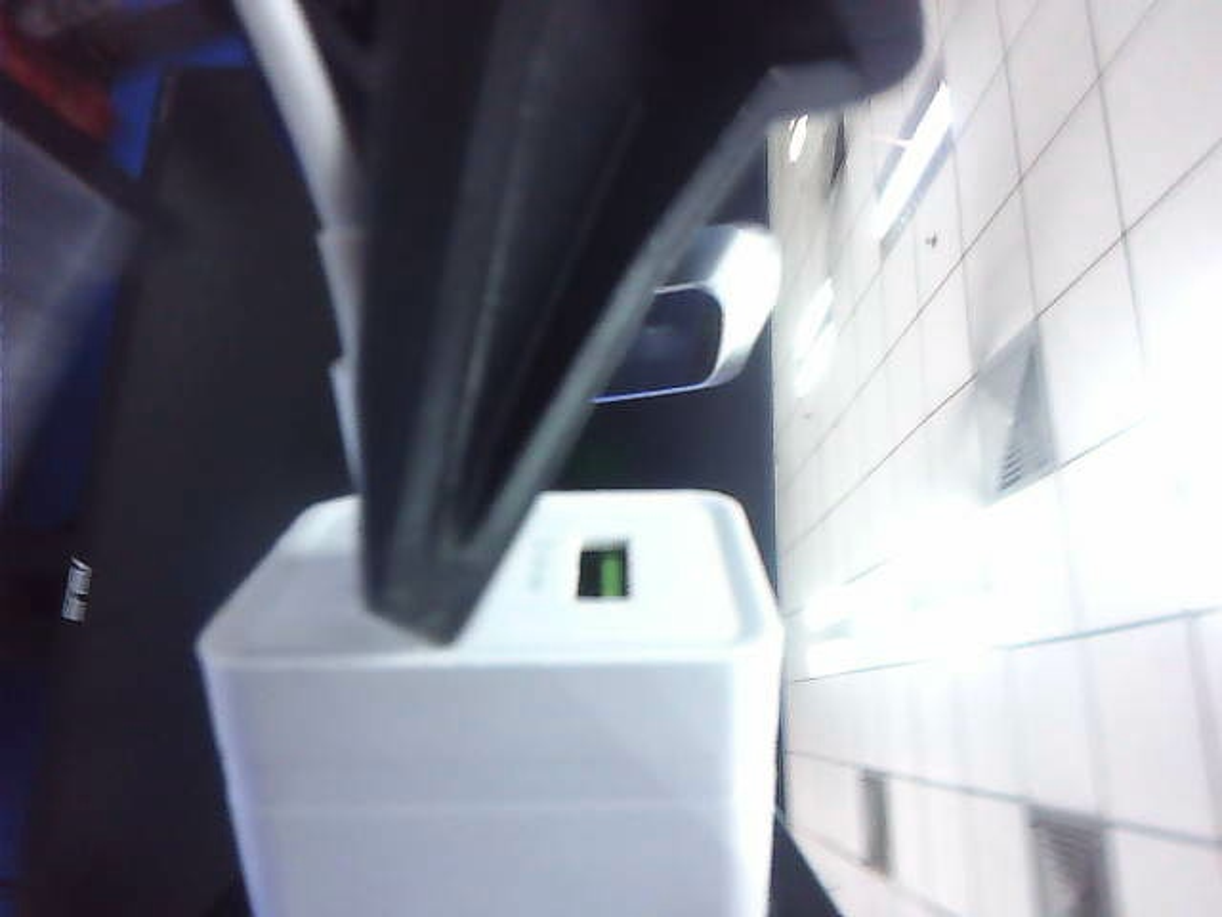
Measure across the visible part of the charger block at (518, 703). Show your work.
Physical size ≈ 4.7 cm
Edges: (209, 703), (778, 703)
Size in pixels = 778 − 209 = 569 px
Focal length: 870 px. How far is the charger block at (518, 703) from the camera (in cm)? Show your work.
Depth = focal length × physical size ÷ size in pixels = 870 × 4.7 ÷ 569 = 7.2 cm
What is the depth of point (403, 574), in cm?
7.2
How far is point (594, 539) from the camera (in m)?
0.084
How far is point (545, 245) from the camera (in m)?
0.075
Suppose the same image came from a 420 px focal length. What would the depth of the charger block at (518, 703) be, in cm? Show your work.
Depth = focal length × physical size ÷ size in pixels = 420 × 4.7 ÷ 569 = 3.5 cm
